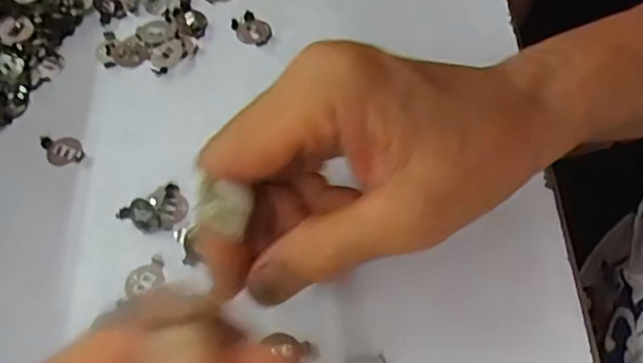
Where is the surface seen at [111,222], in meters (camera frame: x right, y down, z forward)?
(-0.094, 0.018, 0.284)

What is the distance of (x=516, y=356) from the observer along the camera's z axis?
0.247 m

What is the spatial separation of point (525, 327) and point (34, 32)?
0.277 metres

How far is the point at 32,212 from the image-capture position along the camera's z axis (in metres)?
0.290

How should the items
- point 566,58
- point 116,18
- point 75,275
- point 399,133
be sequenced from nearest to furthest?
point 399,133 < point 566,58 < point 75,275 < point 116,18

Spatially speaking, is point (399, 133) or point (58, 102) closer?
point (399, 133)

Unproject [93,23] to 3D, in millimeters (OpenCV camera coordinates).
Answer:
(-121, -84, 338)

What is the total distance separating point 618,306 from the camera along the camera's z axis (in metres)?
0.293

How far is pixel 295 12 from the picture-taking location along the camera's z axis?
34.2cm

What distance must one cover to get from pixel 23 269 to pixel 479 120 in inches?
8.10

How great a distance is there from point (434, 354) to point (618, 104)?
0.385ft

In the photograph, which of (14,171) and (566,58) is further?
(14,171)

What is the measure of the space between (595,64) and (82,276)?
0.225 metres

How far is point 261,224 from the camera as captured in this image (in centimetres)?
23.7

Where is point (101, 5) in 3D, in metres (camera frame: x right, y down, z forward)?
(-0.117, -0.094, 0.339)

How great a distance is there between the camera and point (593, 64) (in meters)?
0.223

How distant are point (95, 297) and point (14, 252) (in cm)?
4.4

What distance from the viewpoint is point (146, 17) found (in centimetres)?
34.3

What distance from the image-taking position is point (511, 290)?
0.850 feet

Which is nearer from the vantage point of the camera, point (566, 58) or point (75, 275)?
point (566, 58)

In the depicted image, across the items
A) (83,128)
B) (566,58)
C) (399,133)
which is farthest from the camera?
(83,128)

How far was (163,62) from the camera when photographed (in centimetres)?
32.3

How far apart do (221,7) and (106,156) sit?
10.5 cm
